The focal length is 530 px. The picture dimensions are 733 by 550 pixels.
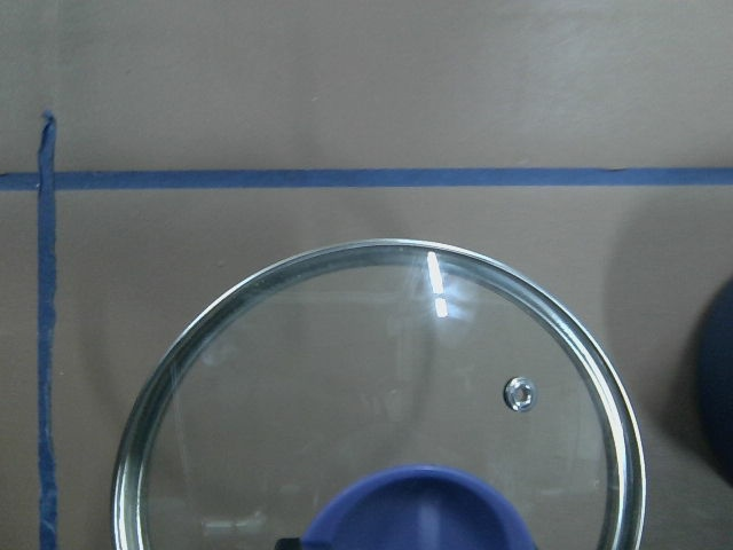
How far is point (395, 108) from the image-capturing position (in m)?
0.293

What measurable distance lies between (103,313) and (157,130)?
10.3 centimetres

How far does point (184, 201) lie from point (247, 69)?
0.262ft

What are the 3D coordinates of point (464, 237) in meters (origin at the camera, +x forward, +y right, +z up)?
(0.292, 0.053, 0.022)

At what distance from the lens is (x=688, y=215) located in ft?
0.971

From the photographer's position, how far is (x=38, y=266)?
0.283 metres

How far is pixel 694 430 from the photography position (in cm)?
29.2

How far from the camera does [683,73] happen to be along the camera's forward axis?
0.298 meters

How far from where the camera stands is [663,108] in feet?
0.975

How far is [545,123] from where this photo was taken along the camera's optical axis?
0.295 meters

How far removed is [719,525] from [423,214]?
0.773 feet

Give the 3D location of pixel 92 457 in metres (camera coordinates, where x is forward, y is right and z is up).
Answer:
(0.281, -0.145, -0.095)

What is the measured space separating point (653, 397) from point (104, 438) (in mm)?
297

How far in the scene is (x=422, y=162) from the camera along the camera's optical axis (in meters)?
0.292

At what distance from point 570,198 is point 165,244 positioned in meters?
0.222

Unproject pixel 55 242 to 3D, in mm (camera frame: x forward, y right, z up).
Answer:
(284, -166, 19)

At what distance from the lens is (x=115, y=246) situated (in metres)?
0.285

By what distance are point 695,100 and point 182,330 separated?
12.25 inches
